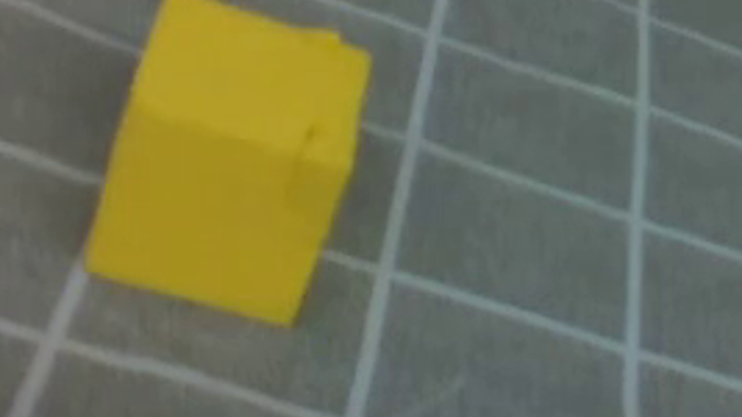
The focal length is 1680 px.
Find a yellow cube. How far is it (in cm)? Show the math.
Position in the image: (240, 132)
Opposite edges: (192, 299), (270, 21)
Apparent size = sqrt((270 - 192)^2 + (299 - 21)^2) = 289 px
Physical size: about 4.7 cm
Depth = focal length * physical size / apparent size = 1680 * 4.7 / 289 = 27.3 cm
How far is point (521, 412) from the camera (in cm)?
28.3
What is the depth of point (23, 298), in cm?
26.0
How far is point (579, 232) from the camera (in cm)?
32.5
